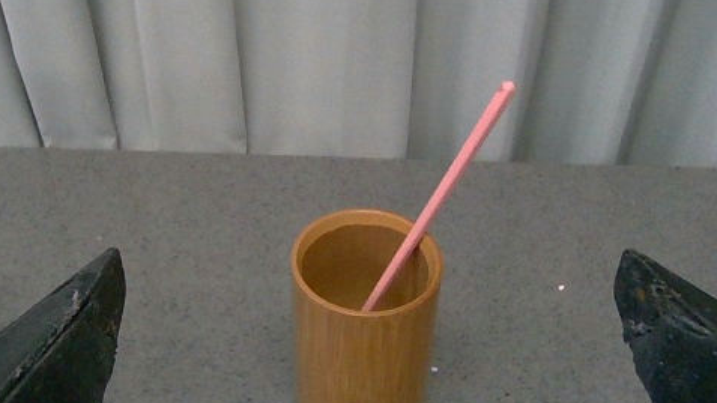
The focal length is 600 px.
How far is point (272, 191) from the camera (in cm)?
57.2
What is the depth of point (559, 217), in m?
0.541
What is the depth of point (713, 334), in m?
0.078
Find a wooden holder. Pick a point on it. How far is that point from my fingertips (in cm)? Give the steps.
Where the fingertips would meet: at (355, 264), depth: about 10.0 cm
Wooden holder: at (360, 363), depth: about 29.8 cm
Forward = object depth - fingertip depth = 29.8 - 10.0 = 19.8 cm
Right of the fingertips: about 1.8 cm
Down from the fingertips: about 9.4 cm
Straight-line distance = sqrt(forward^2 + right^2 + down^2) = sqrt(19.8^2 + 1.8^2 + 9.4^2) = 22.0 cm
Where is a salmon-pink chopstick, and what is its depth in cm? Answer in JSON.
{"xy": [496, 107], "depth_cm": 29.8}
